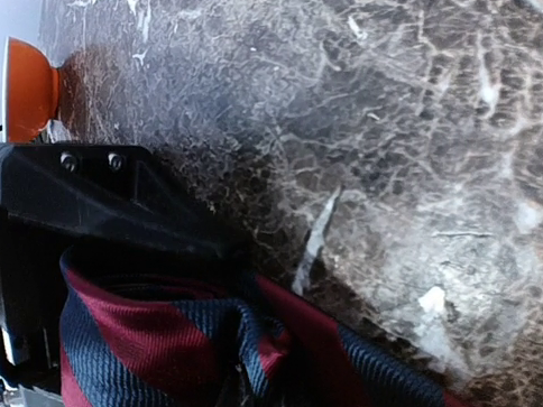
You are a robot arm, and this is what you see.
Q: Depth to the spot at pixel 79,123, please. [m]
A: 0.263 meters
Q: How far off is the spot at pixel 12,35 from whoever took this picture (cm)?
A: 50.4 centimeters
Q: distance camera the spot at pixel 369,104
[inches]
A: 2.9 inches
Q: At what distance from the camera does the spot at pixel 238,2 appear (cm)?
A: 10.2 centimeters
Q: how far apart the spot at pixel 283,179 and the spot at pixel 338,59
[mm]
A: 33 millimeters
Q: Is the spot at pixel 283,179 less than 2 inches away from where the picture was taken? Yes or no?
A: no
